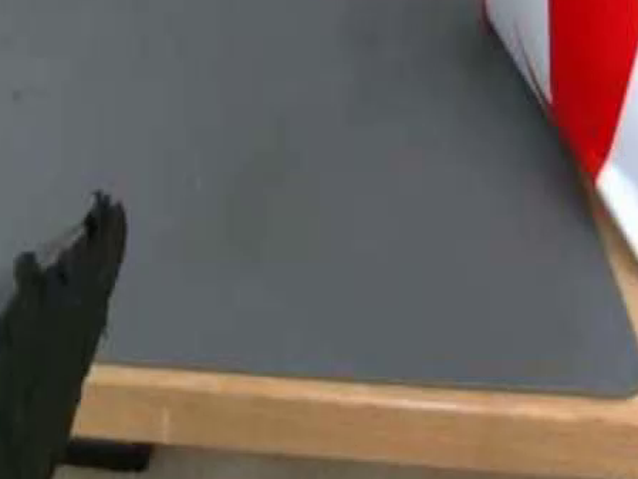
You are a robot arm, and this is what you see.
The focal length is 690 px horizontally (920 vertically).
Q1. Depth-wise, which is further back, the spot at pixel (610, 144) or the spot at pixel (488, 188)?
A1. spot at pixel (488, 188)

Q2. Could you figure out which of the spot at pixel (311, 63) and the spot at pixel (265, 209) is farther away?
A2. spot at pixel (311, 63)

Q3. Depth reading at the spot at pixel (469, 331) in metres? Round it. Just the number.
A3. 0.30

Q4. Please report the distance between the lens and the spot at pixel (297, 400). (Unit: metres) Round it. Just the number.
A4. 0.28

